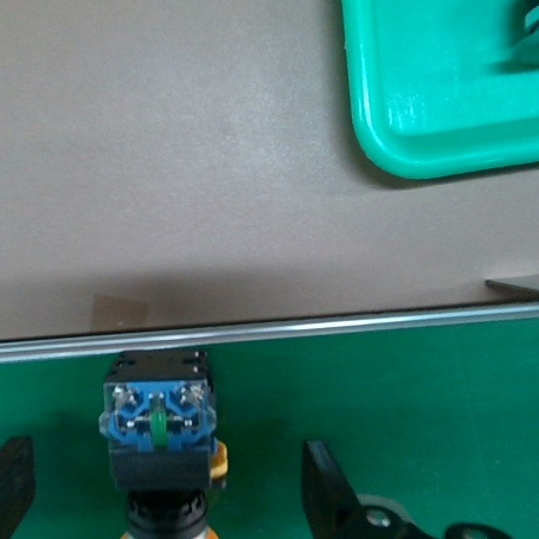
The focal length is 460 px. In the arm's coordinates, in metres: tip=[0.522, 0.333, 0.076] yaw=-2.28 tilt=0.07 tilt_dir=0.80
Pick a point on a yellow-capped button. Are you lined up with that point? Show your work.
Yellow-capped button: at (161, 456)
Spot straight below the gripper: (171, 451)
Offset right in the image ≈ 0.000 m
Offset up in the image ≈ 0.011 m
Image right, in the arm's axes = (cos(yaw), sin(yaw)) = (cos(-2.28), sin(-2.28)) = (-0.651, -0.759)
Image up, in the arm's axes = (-sin(yaw), cos(yaw)) = (0.759, -0.651)
Move = offset right · image right + offset up · image up = 0.000 · (-0.651, -0.759) + 0.011 · (0.759, -0.651) = (0.008, -0.007) m
Goal = tip + move = (0.522, 0.333) + (0.008, -0.007) = (0.530, 0.326) m
Length of the move = √(0.008² + (-0.007)²) = 0.011 m
Lined up (within 0.02 m)? 0.011 < 0.02, so yes
